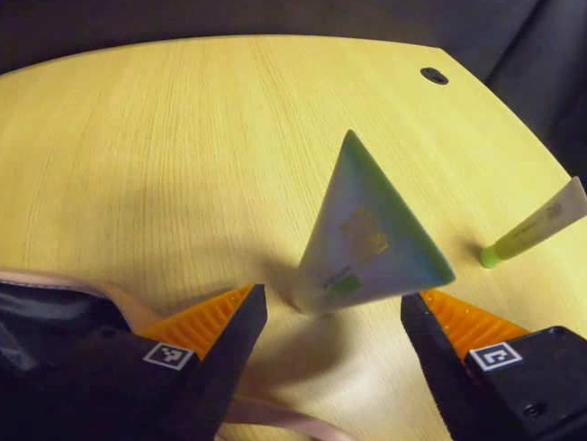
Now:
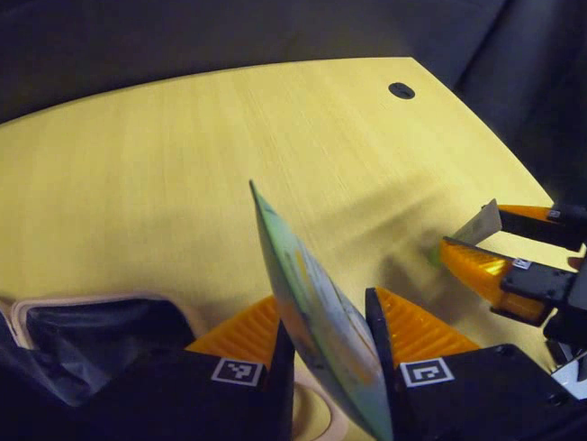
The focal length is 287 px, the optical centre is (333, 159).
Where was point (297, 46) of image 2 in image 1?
[325, 18]
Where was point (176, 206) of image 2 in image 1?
[162, 174]
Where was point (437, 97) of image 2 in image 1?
[470, 87]
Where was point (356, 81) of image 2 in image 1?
[387, 61]
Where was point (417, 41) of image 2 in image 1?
[448, 33]
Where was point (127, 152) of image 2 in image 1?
[116, 110]
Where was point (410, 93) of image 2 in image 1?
[443, 79]
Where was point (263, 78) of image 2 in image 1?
[284, 47]
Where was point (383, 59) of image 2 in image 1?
[413, 46]
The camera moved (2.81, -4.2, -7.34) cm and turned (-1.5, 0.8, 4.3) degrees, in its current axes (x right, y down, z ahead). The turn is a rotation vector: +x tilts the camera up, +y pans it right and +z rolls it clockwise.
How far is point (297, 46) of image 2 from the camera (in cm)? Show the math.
Match in image 1: (325, 18)
Lens distortion: too large to triangulate
Depth ≈ 51.5 cm
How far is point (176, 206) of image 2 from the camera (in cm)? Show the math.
Match in image 1: (162, 174)
Lens distortion: too large to triangulate
Depth ≈ 30.1 cm
